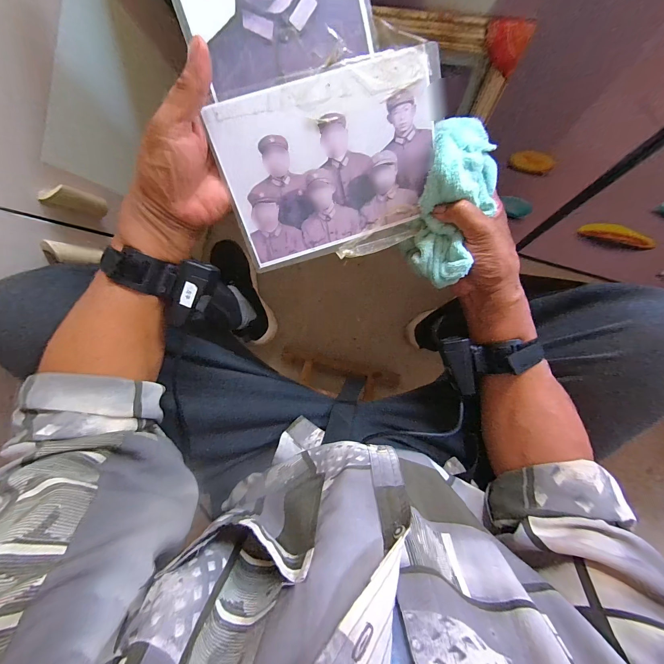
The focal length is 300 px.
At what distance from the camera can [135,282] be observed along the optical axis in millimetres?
288

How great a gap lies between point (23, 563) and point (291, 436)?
260 millimetres

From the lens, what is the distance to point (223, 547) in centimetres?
23.7

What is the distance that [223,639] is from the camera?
0.622 ft

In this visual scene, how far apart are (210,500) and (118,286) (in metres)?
0.369

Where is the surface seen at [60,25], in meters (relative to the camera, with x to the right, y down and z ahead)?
(-0.319, -0.361, 0.356)

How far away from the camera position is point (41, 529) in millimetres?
193

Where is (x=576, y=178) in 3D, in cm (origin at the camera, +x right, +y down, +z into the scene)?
(47.6, -29.9, 59.1)

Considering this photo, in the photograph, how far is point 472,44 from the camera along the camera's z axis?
392 millimetres

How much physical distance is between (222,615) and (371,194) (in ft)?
1.222

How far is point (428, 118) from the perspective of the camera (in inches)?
11.64

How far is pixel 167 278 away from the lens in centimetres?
30.2

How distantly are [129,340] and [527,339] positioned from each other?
41.6 cm

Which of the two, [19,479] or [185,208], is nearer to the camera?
[19,479]

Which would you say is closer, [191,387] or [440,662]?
[440,662]

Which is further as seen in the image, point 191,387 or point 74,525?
point 191,387

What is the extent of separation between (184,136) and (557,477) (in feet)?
1.548

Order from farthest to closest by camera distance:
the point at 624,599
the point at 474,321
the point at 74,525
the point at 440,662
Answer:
the point at 474,321 > the point at 624,599 > the point at 74,525 > the point at 440,662

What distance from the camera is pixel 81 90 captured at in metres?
0.395

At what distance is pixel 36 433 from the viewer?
9.90 inches

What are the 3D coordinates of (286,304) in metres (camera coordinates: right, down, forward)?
(-0.133, -0.079, 0.885)

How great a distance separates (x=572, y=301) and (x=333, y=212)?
327 millimetres

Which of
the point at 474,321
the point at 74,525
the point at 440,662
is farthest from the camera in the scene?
the point at 474,321
